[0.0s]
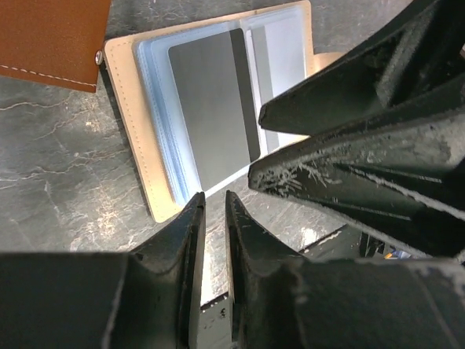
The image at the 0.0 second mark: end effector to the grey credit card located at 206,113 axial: 6 cm
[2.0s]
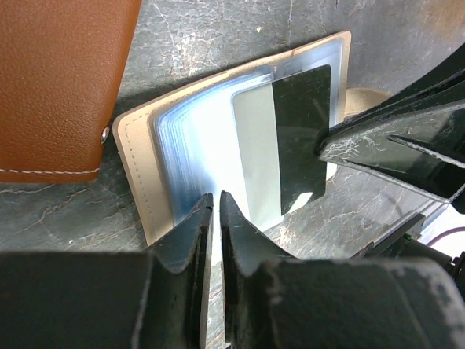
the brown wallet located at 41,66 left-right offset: 4 cm to the left
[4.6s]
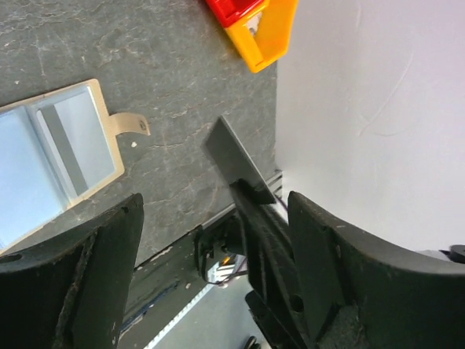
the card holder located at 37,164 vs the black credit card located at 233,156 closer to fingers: the black credit card
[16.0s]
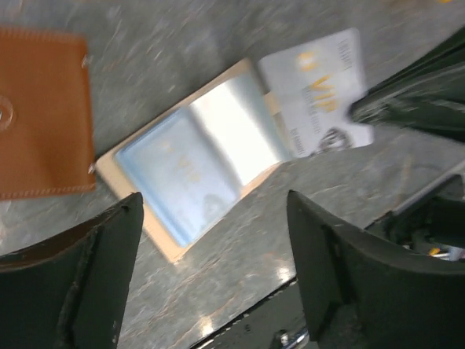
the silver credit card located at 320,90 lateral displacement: 7 cm to the right
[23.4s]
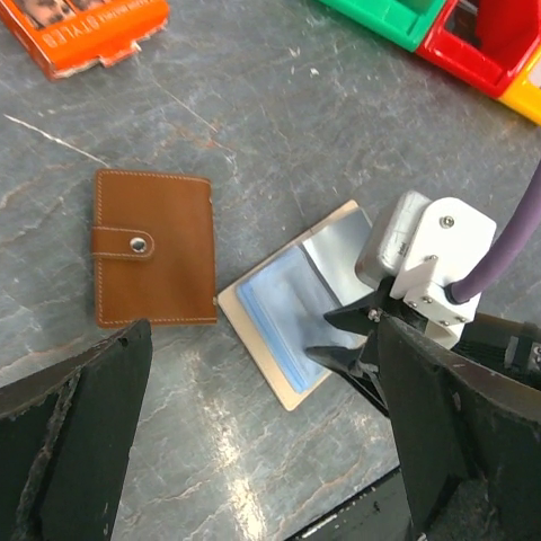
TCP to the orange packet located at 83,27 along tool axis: 23 cm
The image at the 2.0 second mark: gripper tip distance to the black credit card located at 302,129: 6 cm
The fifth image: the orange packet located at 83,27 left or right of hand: left
